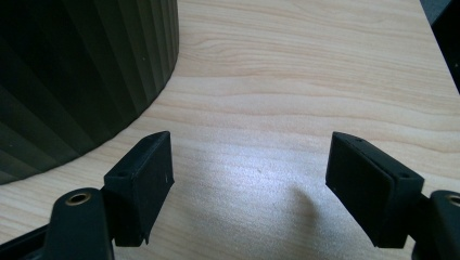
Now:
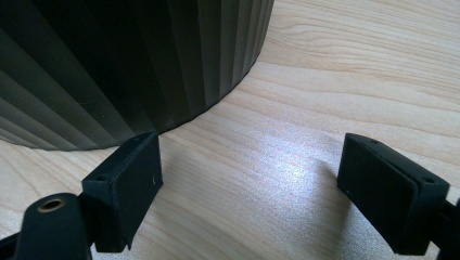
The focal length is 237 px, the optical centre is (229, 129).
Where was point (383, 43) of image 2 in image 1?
[280, 48]
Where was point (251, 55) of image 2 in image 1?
[161, 72]
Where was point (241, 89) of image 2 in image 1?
[158, 103]
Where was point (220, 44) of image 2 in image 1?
[119, 66]
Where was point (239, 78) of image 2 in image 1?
[154, 93]
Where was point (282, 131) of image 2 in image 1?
[198, 134]
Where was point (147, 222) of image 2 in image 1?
hidden
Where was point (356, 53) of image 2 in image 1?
[258, 59]
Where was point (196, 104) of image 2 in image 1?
[112, 122]
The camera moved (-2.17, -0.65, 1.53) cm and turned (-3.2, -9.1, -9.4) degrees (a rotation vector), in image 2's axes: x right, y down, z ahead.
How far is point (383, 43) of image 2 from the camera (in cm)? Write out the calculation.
Same point in image 1: (280, 48)
Lens distortion: small
Corrected for the turn = (280, 48) rotated by (3.2, 9.1, 9.4) degrees = (337, 42)
Disparity in x = 337 - 383 = -46 px
Pixels from centre = 337 - 229 = 108 px
Depth = (focal length * move right - pixels from centre * move ahead) / disparity = (237 * (-2.17) - 108 * 1.53) / (-46) = (-514.29 - 165.24) / (-46) = -679.53 / (-46) = 14.8 cm
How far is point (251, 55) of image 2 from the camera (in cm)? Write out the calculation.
Same point in image 1: (161, 72)
Lens distortion: small
Corrected for the turn = (161, 72) rotated by (3.2, 9.1, 9.4) degrees = (210, 52)
Disparity in x = 210 - 251 = -41 px
Pixels from centre = 210 - 229 = -19 px
Depth = (focal length * move right - pixels from centre * move ahead) / disparity = (237 * (-2.17) - (-19) * 1.53) / (-41) = (-514.29 - (-29.07)) / (-41) = -485.22 / (-41) = 11.8 cm
